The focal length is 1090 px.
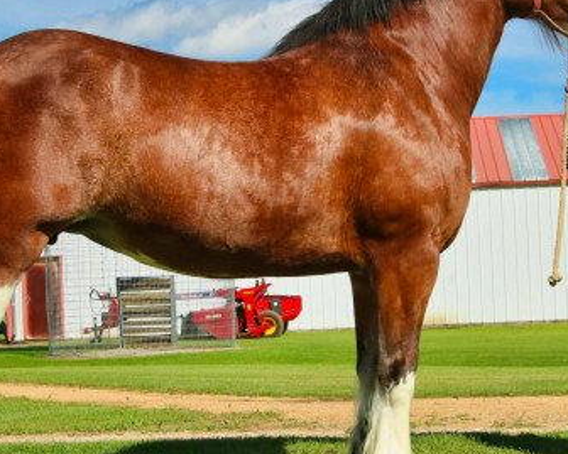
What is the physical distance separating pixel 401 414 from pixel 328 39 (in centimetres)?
180

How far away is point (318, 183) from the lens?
482 cm

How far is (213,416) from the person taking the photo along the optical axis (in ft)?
32.1

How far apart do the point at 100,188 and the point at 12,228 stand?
15.7 inches

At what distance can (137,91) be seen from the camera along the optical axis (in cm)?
466

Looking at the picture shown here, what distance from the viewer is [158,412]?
1004cm

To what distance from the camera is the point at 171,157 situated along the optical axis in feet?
15.2

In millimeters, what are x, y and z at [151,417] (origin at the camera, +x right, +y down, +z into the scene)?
(-1166, 1676, 9630)

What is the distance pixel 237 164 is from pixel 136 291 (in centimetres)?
1881

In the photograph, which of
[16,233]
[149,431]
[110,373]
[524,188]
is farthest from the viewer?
[524,188]

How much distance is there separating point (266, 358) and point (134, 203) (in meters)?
15.5

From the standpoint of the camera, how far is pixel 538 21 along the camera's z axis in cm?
569

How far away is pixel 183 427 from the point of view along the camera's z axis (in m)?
8.97

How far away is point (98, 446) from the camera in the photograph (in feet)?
24.5

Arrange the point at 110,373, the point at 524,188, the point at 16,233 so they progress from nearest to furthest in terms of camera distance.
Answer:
the point at 16,233 < the point at 110,373 < the point at 524,188

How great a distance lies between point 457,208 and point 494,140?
30.1 metres

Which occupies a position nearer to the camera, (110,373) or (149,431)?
(149,431)

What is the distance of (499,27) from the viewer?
5.59 meters

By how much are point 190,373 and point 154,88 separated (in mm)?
11209

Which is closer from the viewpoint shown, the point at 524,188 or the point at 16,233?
the point at 16,233

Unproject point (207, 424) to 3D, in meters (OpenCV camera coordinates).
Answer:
(-0.64, 1.64, 9.10)

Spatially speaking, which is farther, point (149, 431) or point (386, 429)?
point (149, 431)

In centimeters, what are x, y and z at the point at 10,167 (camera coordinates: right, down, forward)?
(-113, -25, 452)
